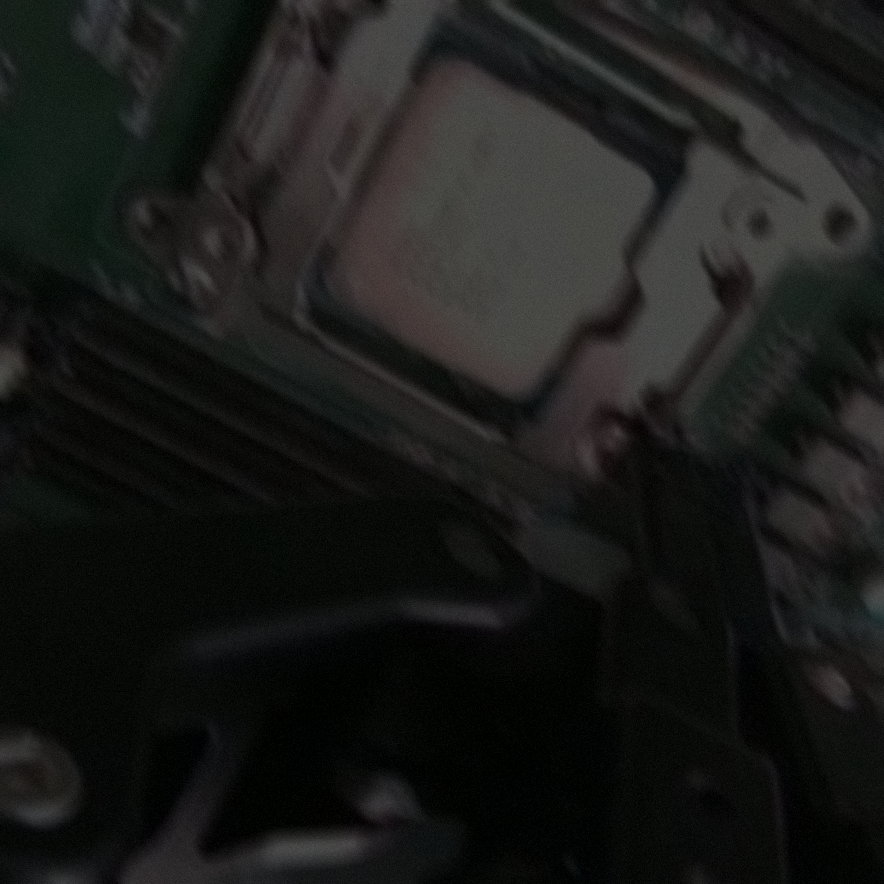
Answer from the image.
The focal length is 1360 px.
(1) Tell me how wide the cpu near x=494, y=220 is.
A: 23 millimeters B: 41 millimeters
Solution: B: 41 millimeters
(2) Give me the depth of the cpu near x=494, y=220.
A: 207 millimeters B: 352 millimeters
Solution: A: 207 millimeters
